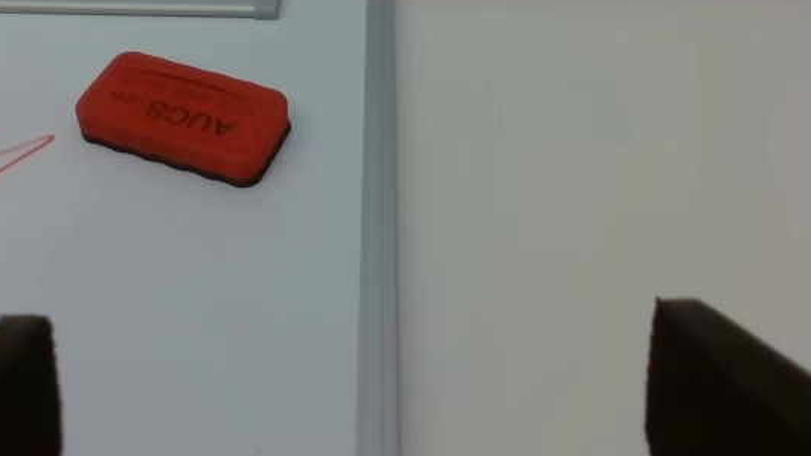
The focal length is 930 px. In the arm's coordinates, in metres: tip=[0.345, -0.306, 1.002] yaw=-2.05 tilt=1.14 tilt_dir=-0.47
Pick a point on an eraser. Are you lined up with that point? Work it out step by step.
Eraser: at (212, 124)
Going straight down, the gripper lands: below the picture
Offset right in the picture ≈ -0.054 m
Offset up in the picture ≈ 0.248 m
Picture right, in the arm's axes = (cos(yaw), sin(yaw)) = (cos(-2.05), sin(-2.05)) = (-0.461, -0.887)
Picture up, in the arm's axes = (-sin(yaw), cos(yaw)) = (0.887, -0.461)
Move = offset right × picture right + offset up × picture up = -0.054 × (-0.461, -0.887) + 0.248 × (0.887, -0.461) = (0.245, -0.066) m
Target = tip + move = (0.345, -0.306) + (0.245, -0.066) = (0.590, -0.372) m
Distance to move = √(0.245² + (-0.066)²) = 0.254 m
Lined up (within 0.02 m)? 0.254 ≥ 0.02, so no
